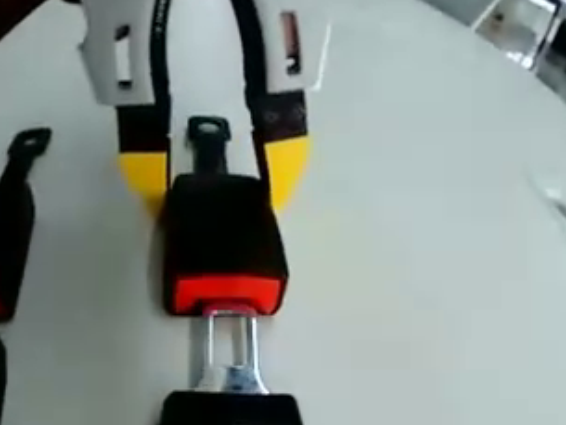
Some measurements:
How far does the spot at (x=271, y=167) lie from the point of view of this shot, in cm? I'd say 18.0 centimeters.
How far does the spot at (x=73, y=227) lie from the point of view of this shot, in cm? I'd say 18.3 centimeters.
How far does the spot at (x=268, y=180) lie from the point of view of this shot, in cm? I'd say 18.5 centimeters.
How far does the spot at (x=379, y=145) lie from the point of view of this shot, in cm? I'd say 30.9 centimeters.
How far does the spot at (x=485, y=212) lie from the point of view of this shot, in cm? I'd say 28.5 centimeters.
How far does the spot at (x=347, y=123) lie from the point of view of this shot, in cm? I'd say 32.5 centimeters.
